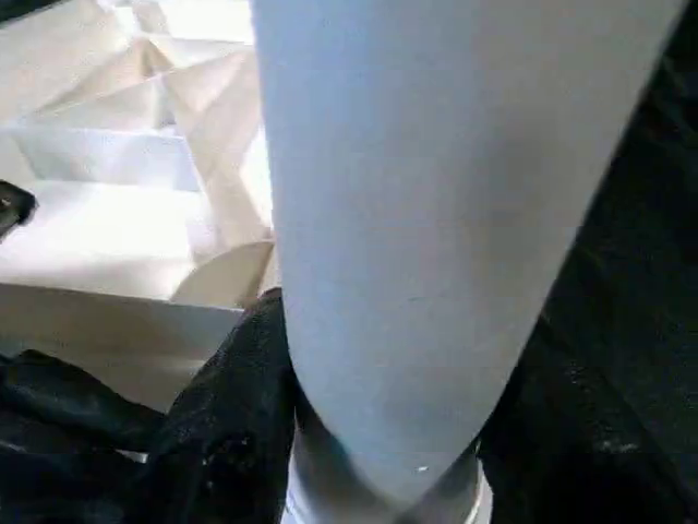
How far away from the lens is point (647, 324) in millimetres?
221

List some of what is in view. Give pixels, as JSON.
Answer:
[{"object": "leg", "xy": [437, 219]}]

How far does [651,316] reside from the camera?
22.5cm

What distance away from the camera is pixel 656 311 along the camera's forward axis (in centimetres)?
22.7

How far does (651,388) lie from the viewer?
19.6 cm
